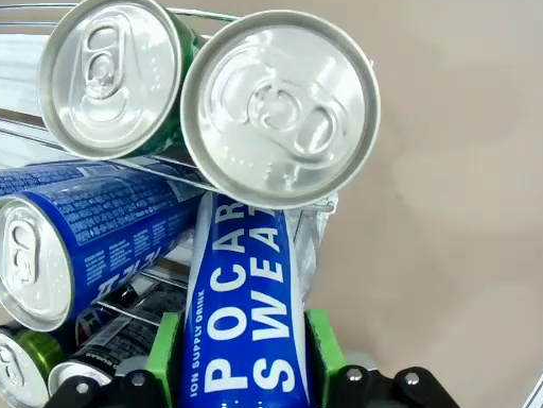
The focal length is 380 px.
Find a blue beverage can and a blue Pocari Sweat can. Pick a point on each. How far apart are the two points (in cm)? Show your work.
Blue beverage can: at (243, 390), depth ~ 10.2 cm
Blue Pocari Sweat can: at (62, 243), depth ~ 10.9 cm
Difference across the image ~ 7.0 cm
Depth difference = 10.9 - 10.2 = 0.7 cm
Straight-line distance = sqrt(difference across the image**2 + depth difference**2) = sqrt(7.0**2 + 0.7**2) = 7.0 cm
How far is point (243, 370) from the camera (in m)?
0.11
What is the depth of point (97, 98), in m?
0.10
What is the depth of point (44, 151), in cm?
26.5
